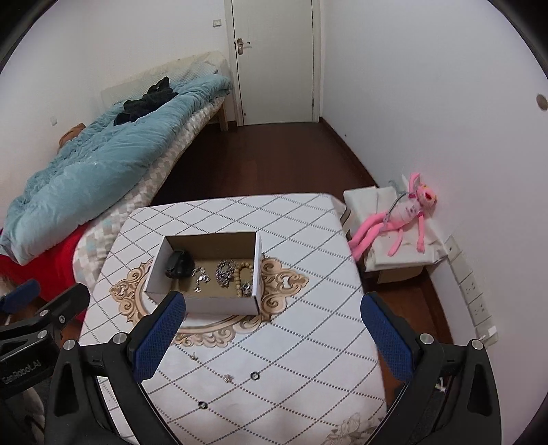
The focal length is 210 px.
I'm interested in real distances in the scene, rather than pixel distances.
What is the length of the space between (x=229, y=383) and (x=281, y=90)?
2.367 m

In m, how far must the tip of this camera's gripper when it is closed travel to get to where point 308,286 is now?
0.236

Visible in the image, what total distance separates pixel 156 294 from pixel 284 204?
0.343 metres

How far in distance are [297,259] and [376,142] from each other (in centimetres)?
106.1

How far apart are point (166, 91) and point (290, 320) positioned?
1.772m

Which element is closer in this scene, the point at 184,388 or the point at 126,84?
the point at 184,388

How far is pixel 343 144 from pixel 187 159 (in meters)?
1.344

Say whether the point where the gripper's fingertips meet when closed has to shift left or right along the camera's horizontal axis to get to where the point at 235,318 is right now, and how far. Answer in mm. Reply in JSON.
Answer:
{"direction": "left", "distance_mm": 60}

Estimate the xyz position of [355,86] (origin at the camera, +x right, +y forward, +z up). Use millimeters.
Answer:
(581, 1140, 1023)

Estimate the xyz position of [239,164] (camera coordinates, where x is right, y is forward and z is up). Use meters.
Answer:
(-0.246, 1.527, 0.516)

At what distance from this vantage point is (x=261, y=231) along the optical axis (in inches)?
17.48

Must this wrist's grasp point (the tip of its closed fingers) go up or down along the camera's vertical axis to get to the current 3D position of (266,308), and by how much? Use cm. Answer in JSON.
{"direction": "down", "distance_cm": 8.6}

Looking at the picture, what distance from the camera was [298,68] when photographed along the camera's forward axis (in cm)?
167.4

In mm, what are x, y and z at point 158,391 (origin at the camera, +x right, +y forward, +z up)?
(-178, 222, -248)

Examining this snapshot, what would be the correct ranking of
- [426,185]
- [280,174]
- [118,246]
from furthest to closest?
[280,174] > [426,185] > [118,246]

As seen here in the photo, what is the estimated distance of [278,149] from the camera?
5.517 feet

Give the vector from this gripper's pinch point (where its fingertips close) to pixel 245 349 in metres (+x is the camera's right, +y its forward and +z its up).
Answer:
(-0.042, 0.152, -0.139)

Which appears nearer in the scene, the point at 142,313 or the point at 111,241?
the point at 142,313

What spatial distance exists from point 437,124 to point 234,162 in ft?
4.486

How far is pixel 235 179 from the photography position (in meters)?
1.391

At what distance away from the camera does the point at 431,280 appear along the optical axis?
694 millimetres

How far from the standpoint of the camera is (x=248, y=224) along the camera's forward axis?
0.460 meters

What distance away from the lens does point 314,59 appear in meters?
1.590

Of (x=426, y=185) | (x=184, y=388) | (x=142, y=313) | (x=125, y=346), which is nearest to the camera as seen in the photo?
(x=125, y=346)

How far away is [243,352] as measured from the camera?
27.8 centimetres

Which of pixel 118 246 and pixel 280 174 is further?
pixel 280 174

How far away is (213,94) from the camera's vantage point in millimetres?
1336
